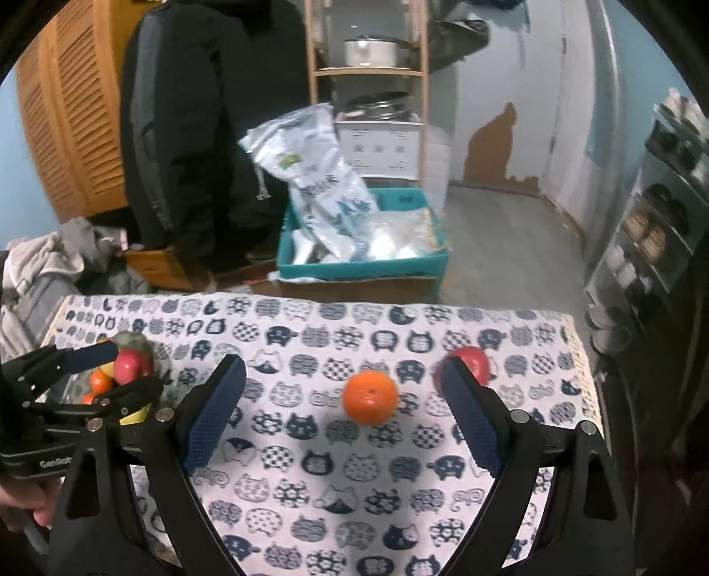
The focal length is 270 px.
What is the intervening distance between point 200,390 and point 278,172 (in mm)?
492

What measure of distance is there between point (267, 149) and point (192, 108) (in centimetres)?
20.7

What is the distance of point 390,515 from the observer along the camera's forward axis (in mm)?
222

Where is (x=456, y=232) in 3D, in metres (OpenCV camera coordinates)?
(0.519, -0.249, 1.162)

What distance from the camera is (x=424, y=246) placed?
1.741 ft

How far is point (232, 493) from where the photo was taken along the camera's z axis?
0.774ft

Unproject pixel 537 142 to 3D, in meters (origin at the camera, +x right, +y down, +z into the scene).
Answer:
(1.169, -0.863, 1.160)

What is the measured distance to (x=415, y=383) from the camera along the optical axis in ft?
1.119

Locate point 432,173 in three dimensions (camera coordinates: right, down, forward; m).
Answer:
(0.367, -0.461, 1.009)

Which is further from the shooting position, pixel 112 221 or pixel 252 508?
pixel 112 221

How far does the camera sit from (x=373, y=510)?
229mm

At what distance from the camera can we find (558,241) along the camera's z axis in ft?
3.581

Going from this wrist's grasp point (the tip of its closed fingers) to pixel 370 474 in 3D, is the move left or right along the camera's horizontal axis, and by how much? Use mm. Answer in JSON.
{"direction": "right", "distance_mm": 31}

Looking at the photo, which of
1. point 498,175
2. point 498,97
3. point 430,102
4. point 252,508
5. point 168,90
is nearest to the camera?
point 252,508

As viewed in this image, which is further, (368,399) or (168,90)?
(168,90)

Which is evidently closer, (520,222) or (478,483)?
(478,483)

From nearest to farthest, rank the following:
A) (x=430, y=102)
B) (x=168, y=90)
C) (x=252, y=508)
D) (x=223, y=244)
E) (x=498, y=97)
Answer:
(x=252, y=508), (x=168, y=90), (x=223, y=244), (x=430, y=102), (x=498, y=97)

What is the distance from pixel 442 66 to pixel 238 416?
0.969 meters

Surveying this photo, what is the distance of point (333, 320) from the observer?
39.6 centimetres

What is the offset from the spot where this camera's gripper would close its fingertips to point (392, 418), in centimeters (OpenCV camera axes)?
(6.2, 12.9, 18.5)

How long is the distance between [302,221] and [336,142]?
203 millimetres

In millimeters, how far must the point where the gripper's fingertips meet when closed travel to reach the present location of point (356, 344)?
254

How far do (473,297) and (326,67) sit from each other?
948mm

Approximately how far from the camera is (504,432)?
6.2 cm

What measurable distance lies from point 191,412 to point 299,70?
0.760 m

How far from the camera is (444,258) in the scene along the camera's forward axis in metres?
0.519

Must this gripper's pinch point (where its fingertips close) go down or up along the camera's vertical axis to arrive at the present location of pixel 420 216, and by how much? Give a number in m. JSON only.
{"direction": "up", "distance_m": 0.168}
